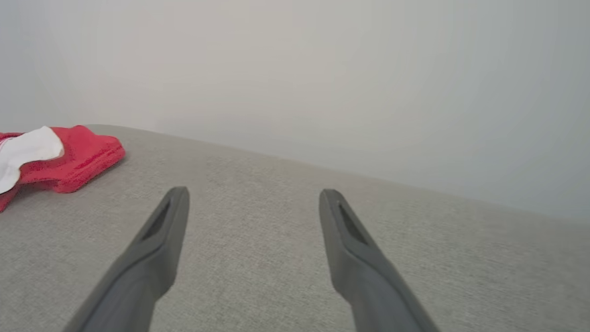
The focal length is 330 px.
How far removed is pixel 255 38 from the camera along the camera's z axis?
1.817ft

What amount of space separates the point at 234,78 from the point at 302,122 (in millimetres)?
151

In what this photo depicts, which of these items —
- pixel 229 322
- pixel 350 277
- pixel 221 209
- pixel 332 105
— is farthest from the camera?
pixel 332 105

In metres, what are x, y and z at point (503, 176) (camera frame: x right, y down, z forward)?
(0.308, 0.015, 0.541)

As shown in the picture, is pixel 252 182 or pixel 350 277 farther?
pixel 252 182

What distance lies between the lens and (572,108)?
1.513 ft

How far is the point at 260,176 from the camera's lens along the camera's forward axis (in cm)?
38.1

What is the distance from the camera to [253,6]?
526 millimetres

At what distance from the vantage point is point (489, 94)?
0.49 metres

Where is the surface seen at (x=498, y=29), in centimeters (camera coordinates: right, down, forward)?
(25.7, -17.4, 44.2)

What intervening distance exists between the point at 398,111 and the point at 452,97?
0.08 meters

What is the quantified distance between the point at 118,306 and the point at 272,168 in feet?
1.08

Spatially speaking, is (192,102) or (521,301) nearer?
(521,301)

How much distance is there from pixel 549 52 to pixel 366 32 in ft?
0.73

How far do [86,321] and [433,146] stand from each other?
0.56 metres

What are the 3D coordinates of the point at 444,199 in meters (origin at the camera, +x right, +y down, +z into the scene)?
(0.149, 0.033, 0.362)

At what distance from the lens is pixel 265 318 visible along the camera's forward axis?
0.755 feet

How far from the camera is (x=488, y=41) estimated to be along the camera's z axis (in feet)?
1.49

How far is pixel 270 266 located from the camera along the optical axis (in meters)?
0.27

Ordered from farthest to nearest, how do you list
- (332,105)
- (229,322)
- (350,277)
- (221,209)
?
(332,105)
(221,209)
(229,322)
(350,277)

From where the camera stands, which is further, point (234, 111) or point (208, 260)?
point (234, 111)

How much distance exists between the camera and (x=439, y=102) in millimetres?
515

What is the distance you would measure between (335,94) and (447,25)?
184 mm
